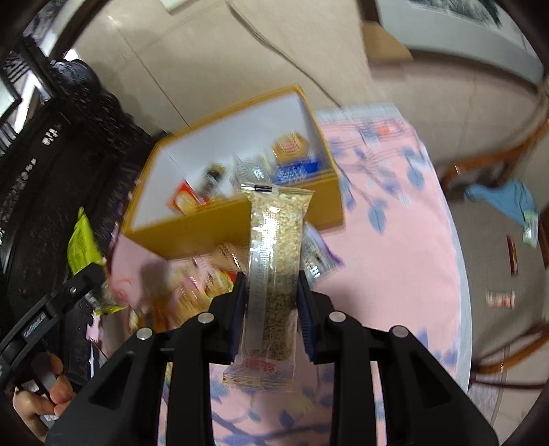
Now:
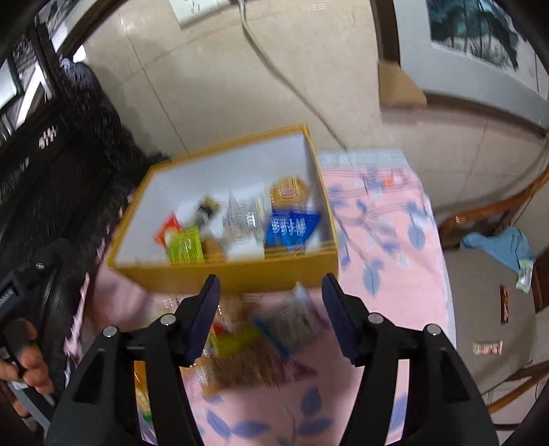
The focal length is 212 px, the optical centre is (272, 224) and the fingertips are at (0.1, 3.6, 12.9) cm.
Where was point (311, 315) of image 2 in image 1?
[323, 252]
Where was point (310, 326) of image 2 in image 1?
[323, 262]
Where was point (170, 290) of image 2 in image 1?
[186, 253]
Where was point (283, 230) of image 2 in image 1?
[288, 179]
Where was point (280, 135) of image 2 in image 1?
[275, 96]
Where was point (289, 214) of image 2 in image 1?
[293, 165]
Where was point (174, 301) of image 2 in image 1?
[191, 263]
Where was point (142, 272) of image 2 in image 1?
[159, 235]
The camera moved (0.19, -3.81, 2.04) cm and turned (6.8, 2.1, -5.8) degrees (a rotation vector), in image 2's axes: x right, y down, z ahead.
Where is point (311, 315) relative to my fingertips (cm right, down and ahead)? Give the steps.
Same point in image 1: (323, 252)
Lens distortion: too large to triangulate
Depth ~ 23.2 cm
Right of the camera ~ 4.7 cm
Down from the camera ~ 10.9 cm
From the fingertips = (right, down, depth) - fingertips = (4.7, 10.9, 23.2) - (0.1, 3.6, 12.9) = (4.6, 7.3, 10.3) cm
Would the fingertips close on that exact spot? no
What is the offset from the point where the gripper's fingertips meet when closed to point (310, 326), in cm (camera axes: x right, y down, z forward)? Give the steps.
Same point in image 1: (323, 262)
Lens distortion: too large to triangulate
Depth ~ 22.8 cm
Right of the camera ~ 4.5 cm
Down from the camera ~ 12.1 cm
From the fingertips = (right, down, depth) - fingertips = (4.5, 12.1, 22.8) - (0.1, 3.6, 12.9) = (4.4, 8.5, 9.9) cm
Would the fingertips close on that exact spot? no
